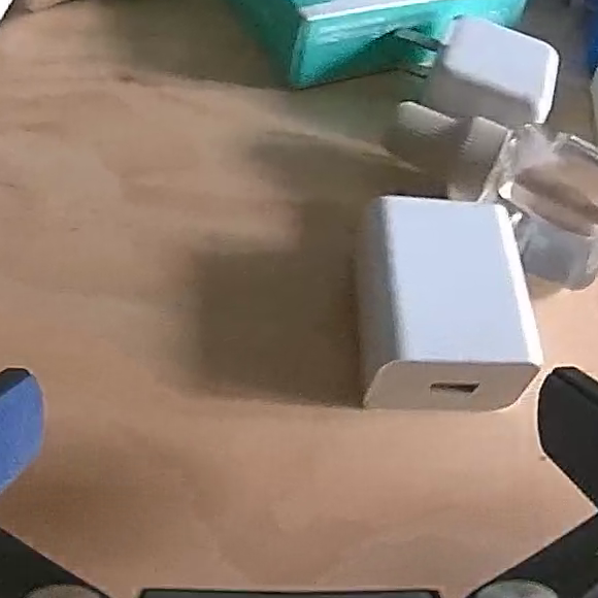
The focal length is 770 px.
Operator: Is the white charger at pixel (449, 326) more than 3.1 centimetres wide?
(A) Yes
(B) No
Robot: (A) Yes
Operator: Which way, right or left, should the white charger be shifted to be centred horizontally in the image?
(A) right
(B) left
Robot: (B) left
